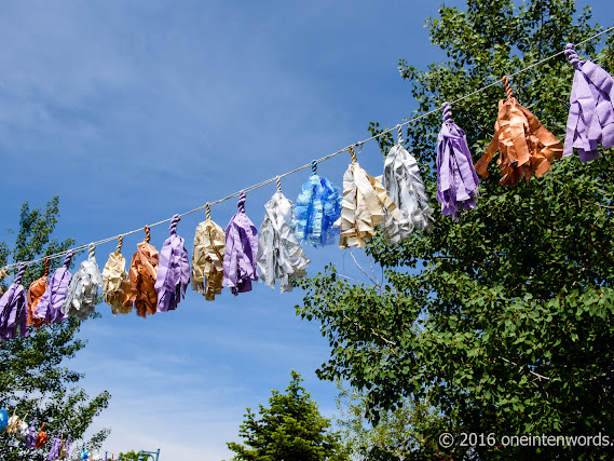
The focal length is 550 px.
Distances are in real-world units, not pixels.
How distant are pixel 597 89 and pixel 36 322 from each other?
20.9ft

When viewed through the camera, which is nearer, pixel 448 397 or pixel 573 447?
pixel 573 447

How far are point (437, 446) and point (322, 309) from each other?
299cm

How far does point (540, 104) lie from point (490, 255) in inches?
99.3

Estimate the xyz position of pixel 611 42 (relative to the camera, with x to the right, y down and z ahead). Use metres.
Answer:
(5.02, -3.10, 9.03)

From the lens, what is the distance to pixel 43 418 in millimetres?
18626

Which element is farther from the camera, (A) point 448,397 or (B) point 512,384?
(A) point 448,397

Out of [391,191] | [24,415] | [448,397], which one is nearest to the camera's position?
[391,191]

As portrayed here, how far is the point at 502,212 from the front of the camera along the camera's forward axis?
27.6 ft

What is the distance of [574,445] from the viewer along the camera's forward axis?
676 cm

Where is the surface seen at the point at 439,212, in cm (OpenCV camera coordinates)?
(217, -30, 898)

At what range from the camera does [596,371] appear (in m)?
6.45

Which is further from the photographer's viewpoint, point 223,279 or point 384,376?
point 384,376

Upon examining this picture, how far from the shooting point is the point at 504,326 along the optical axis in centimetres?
655

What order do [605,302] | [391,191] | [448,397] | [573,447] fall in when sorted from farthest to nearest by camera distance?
1. [448,397]
2. [573,447]
3. [605,302]
4. [391,191]

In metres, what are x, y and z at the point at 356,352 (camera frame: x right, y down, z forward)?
(0.75, 1.85, 8.35)

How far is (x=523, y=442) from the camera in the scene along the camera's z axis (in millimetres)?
6614

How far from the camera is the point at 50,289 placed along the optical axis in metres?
6.39

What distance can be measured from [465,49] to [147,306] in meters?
7.60

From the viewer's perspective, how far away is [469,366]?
671 centimetres

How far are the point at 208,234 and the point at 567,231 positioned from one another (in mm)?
5065

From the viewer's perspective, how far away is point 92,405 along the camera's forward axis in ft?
63.7

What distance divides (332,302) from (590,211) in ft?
13.1
